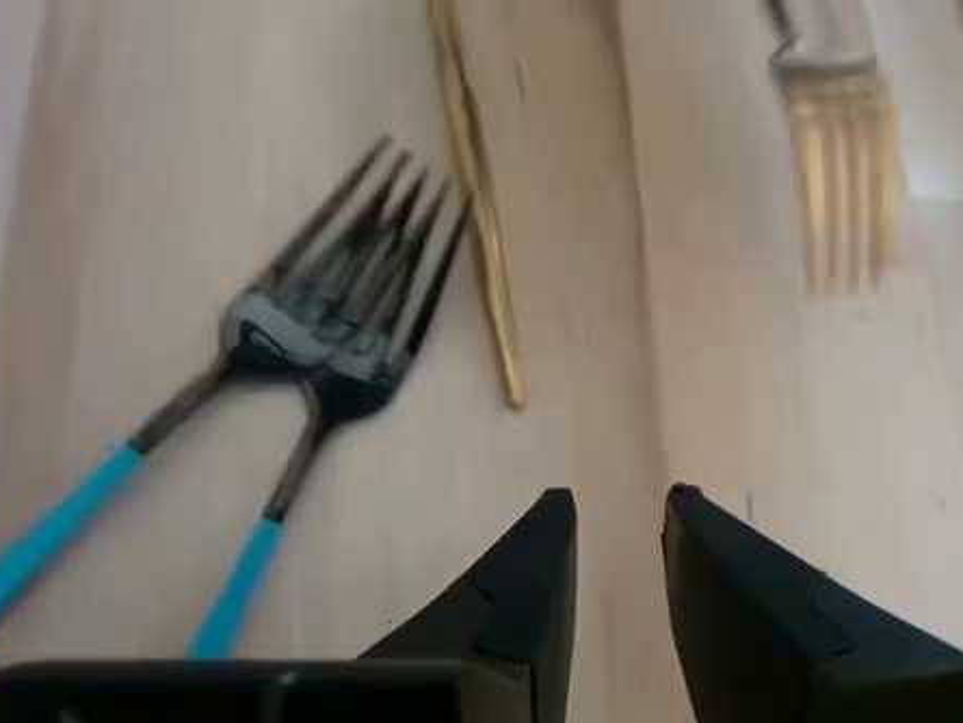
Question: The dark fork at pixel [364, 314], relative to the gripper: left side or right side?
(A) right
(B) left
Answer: B

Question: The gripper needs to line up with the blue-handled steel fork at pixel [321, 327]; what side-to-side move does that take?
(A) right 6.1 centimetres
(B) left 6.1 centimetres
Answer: B

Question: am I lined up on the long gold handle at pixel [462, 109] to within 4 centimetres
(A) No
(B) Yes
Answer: A

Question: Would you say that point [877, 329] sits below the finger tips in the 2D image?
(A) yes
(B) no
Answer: B

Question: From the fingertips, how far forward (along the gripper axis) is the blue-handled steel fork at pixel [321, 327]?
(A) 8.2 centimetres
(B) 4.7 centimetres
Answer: B

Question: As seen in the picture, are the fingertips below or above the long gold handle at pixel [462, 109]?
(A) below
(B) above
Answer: A

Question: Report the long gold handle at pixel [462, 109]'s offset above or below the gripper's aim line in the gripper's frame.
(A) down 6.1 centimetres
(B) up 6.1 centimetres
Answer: B

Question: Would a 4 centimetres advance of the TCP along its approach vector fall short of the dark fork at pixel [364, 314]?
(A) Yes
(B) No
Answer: A

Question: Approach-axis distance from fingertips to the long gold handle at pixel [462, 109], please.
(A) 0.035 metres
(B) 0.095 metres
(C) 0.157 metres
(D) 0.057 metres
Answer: B

